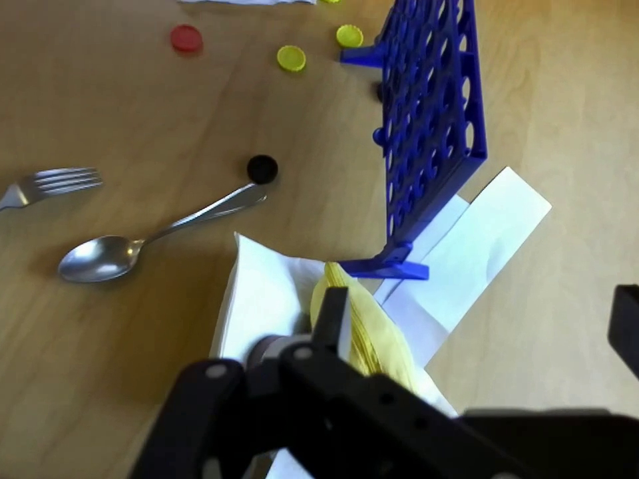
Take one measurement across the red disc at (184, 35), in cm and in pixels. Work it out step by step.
Actual size: about 3.8 cm
Edge pixels: (182, 24), (189, 56)
Apparent size = sqrt((189 - 182)^2 + (56 - 24)^2) = 33 px
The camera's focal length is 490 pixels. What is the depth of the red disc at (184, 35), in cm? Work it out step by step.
Distance from the camera = focal length * actual size / apparent size = 490 * 3.8 / 33 = 56.4 cm
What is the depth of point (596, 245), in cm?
59.2
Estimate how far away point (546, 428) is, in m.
0.09
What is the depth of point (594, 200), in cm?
61.3
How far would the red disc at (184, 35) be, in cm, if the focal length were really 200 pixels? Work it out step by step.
Distance from the camera = focal length * actual size / apparent size = 200 * 3.8 / 33 = 23.0 cm
